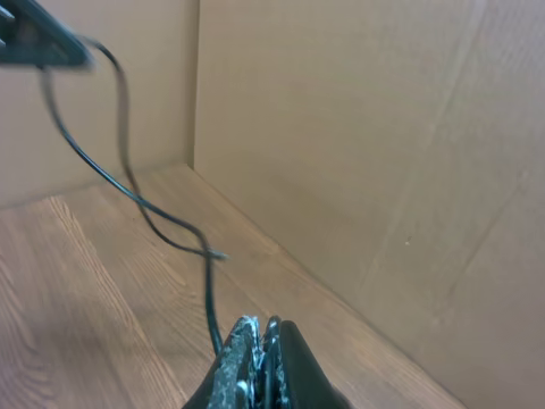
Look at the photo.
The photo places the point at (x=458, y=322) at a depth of 611 mm.
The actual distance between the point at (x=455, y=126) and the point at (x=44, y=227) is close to 901 mm.
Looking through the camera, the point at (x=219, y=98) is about 968 mm away.
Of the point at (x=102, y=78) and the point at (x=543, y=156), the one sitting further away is the point at (x=102, y=78).
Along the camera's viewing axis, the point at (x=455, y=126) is 526 mm out.
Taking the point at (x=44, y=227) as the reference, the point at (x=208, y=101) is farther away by 137 mm.
